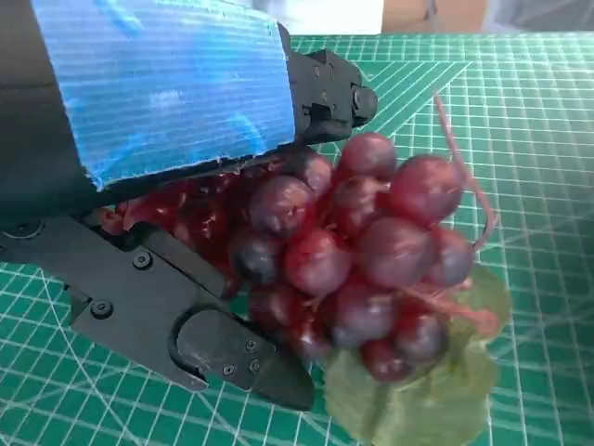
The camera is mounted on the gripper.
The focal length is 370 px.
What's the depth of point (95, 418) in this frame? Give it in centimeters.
Point (95, 418) sits about 12.3 cm away.

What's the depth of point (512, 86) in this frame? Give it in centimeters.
Point (512, 86) sits about 21.7 cm away.

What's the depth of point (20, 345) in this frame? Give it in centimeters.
Point (20, 345) sits about 14.4 cm away.

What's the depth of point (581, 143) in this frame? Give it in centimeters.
Point (581, 143) sits about 17.9 cm away.

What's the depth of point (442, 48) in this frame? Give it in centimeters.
Point (442, 48) sits about 25.5 cm away.

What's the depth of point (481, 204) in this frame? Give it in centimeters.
Point (481, 204) sits about 15.9 cm away.

